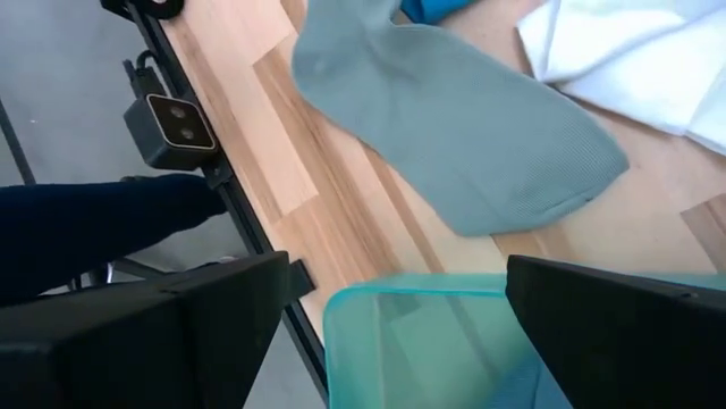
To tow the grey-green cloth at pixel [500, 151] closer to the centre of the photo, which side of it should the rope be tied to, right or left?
left

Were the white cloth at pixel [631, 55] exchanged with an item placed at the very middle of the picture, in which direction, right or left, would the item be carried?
right

